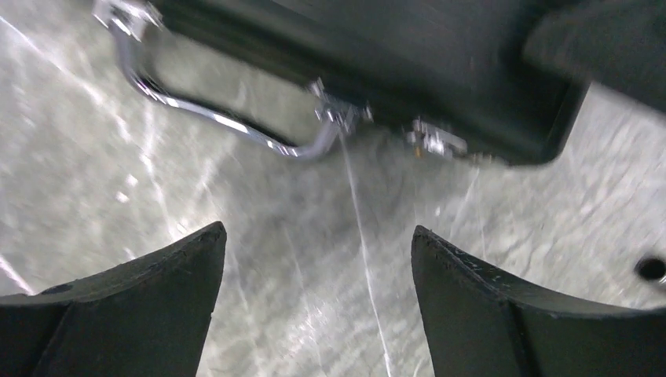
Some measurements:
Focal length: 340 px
* **distant one of the spot at (429, 82), the spot at (621, 220):** The spot at (621, 220).
* **depth at the spot at (127, 265):** 10 centimeters.
* **Euclidean distance the spot at (127, 265) to the spot at (429, 82):** 12 centimeters.
* **the spot at (307, 19)-the spot at (411, 179) closer to camera:** The spot at (307, 19).
